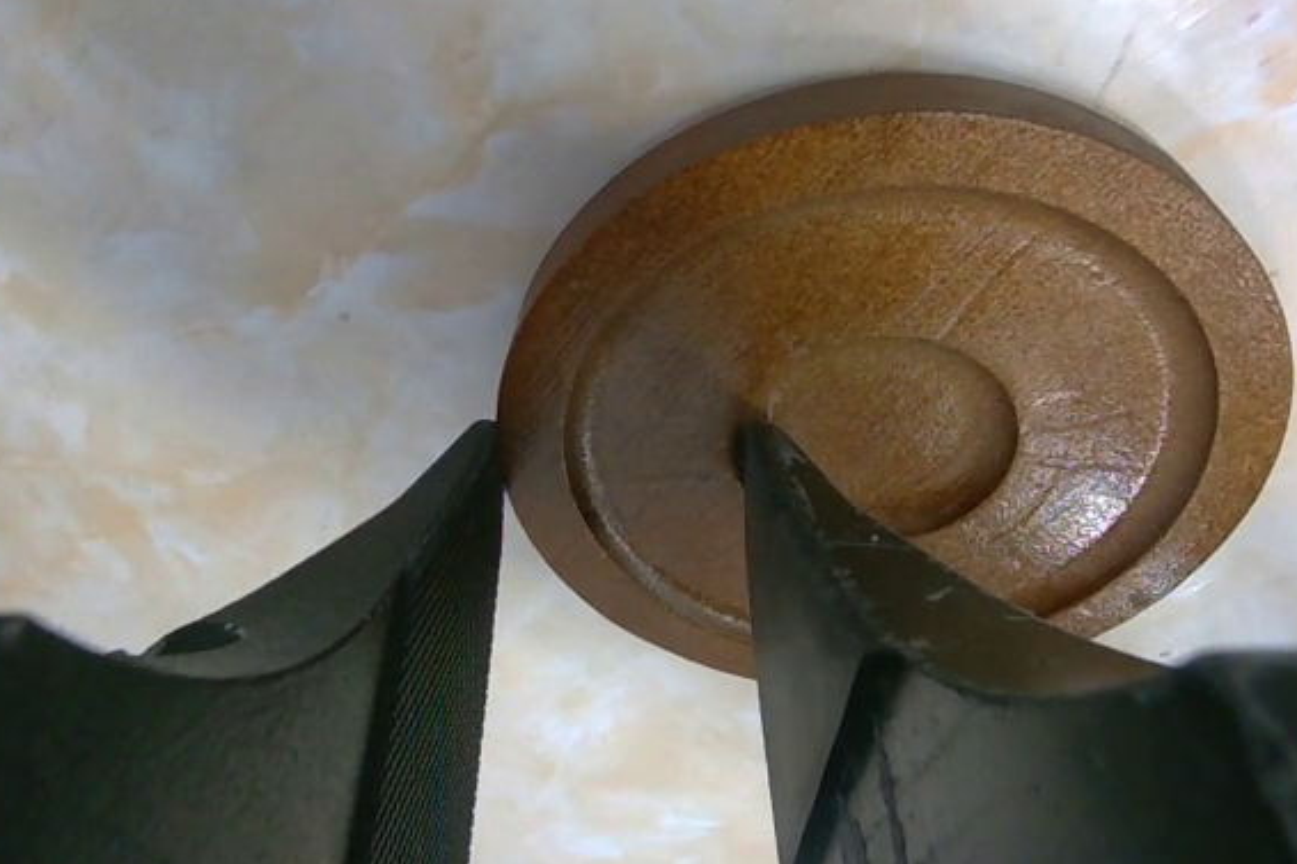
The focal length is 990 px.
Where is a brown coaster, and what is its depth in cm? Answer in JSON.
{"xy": [904, 264], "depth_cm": 12.9}
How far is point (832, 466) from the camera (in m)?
0.151
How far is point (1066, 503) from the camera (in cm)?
14.7
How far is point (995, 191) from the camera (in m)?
0.121
